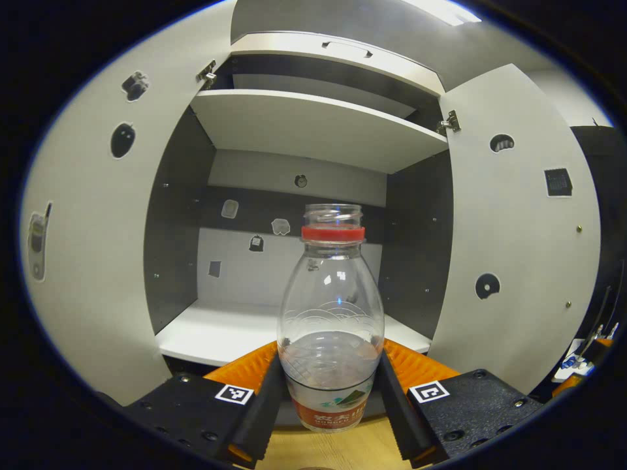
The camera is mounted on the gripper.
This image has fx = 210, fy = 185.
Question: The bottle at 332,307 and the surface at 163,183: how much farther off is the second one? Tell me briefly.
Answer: 16.2cm farther.

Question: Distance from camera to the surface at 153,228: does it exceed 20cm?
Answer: yes

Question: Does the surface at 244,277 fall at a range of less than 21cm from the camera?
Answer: no

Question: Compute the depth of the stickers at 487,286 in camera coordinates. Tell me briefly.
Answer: Somewhere near 20.9cm.

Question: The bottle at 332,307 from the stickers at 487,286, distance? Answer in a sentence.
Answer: It comes to 26.9cm.

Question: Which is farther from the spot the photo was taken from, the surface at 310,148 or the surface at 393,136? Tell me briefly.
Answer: the surface at 310,148

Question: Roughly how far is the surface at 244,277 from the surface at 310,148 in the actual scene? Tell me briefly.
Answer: Straight line: 38.3cm.

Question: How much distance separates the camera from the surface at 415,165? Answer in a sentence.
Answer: The surface at 415,165 sits about 43.3cm away.

